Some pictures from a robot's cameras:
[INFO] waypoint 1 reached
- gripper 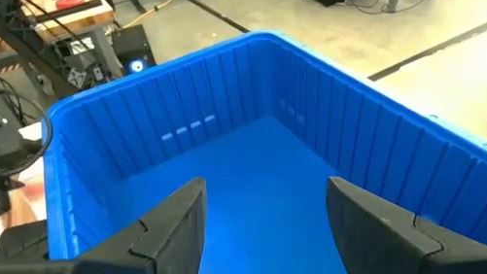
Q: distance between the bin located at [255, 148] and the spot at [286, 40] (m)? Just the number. 0.227
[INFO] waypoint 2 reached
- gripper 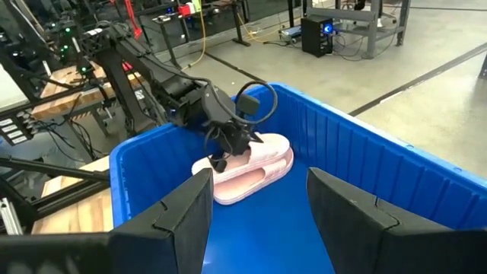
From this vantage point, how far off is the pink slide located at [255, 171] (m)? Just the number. 0.627
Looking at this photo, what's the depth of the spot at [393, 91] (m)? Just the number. 2.678
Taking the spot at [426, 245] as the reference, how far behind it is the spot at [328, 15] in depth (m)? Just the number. 3.785
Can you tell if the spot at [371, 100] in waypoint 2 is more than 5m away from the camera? no
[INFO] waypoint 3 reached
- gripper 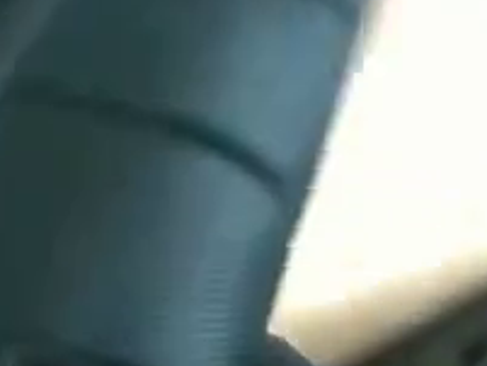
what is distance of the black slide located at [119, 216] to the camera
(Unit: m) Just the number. 0.108
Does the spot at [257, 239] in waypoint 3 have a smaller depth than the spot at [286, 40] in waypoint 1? yes
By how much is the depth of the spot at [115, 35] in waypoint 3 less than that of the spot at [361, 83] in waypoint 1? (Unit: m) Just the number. 0.336
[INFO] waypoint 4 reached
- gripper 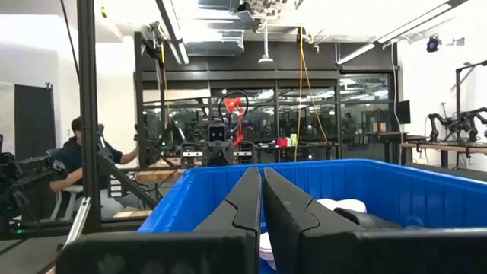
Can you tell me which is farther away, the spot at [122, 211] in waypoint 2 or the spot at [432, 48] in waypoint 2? spot at [432, 48] in waypoint 2
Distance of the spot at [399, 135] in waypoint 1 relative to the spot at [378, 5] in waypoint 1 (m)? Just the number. 3.772
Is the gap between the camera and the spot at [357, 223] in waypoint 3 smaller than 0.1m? no
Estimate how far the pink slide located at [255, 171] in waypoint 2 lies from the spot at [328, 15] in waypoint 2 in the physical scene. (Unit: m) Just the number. 3.983
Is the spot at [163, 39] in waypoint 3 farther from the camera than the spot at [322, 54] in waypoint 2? no
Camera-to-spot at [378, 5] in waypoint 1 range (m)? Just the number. 3.610
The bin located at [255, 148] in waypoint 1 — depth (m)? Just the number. 0.672
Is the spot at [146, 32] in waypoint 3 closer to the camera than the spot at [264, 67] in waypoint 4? yes
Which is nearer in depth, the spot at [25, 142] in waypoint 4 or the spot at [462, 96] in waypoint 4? spot at [25, 142] in waypoint 4
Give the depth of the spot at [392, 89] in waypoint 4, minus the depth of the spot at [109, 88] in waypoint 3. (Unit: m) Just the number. 5.428
